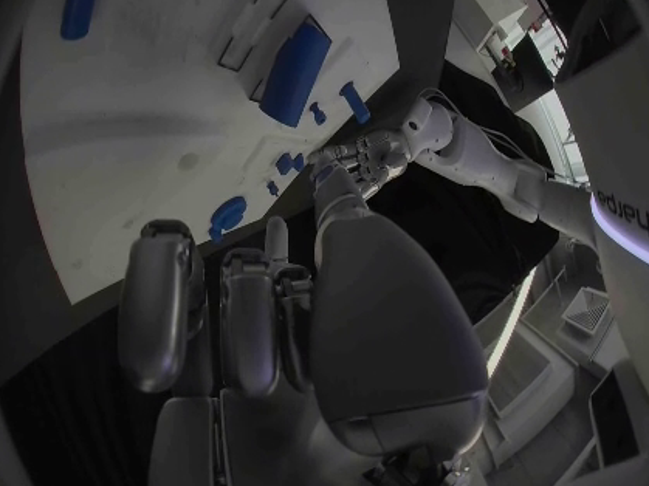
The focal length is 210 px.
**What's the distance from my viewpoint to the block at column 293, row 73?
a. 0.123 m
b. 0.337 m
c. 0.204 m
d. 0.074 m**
a. 0.123 m

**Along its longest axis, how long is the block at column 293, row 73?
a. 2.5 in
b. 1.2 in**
a. 2.5 in

